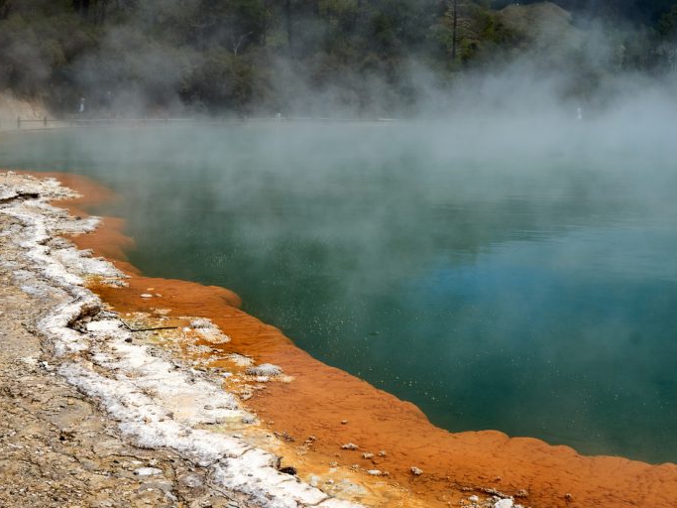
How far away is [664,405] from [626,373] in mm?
638

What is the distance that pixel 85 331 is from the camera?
603cm

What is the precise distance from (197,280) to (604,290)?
4.45 metres

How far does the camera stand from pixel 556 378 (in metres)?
6.13

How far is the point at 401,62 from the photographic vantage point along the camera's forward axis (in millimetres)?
47066

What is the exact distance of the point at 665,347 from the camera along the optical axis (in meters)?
6.88

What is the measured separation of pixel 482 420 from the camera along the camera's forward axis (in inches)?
214

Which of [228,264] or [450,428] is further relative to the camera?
[228,264]

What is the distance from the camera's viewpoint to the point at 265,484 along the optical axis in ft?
12.7

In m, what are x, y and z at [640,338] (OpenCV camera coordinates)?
(2.70, 0.76, 7.11)

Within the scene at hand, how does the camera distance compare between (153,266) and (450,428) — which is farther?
(153,266)

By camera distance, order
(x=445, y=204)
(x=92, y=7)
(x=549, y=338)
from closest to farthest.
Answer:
(x=549, y=338), (x=445, y=204), (x=92, y=7)

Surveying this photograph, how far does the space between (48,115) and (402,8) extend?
26423 millimetres

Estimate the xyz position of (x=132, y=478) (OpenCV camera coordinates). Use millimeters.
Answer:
(-986, 1074, 3856)

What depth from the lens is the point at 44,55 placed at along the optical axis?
3263 centimetres

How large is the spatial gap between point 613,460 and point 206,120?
3481cm

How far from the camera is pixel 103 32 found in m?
36.9

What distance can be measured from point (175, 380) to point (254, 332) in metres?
1.48

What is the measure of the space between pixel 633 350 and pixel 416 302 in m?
2.23

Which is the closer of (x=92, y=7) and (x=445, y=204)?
(x=445, y=204)

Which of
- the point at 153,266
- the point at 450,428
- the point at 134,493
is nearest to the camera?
the point at 134,493

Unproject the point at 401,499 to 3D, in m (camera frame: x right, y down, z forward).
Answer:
(0.31, 1.20, 3.92)

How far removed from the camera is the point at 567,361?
6499 millimetres
